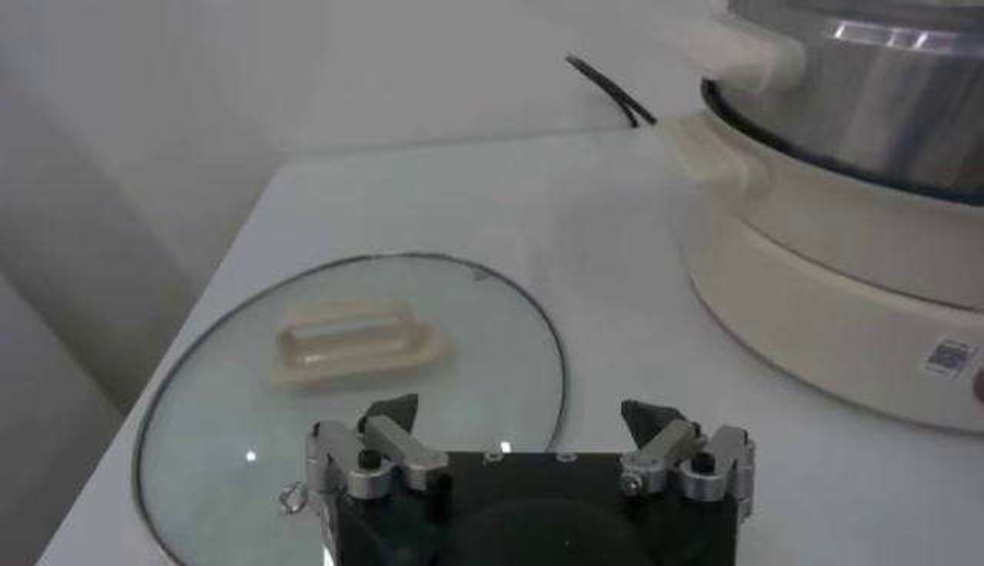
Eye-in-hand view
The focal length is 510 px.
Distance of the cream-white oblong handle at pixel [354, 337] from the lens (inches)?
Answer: 12.8 inches.
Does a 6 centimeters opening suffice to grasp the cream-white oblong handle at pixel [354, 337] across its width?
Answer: Yes.
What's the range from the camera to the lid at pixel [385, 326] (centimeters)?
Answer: 32.3 centimeters.
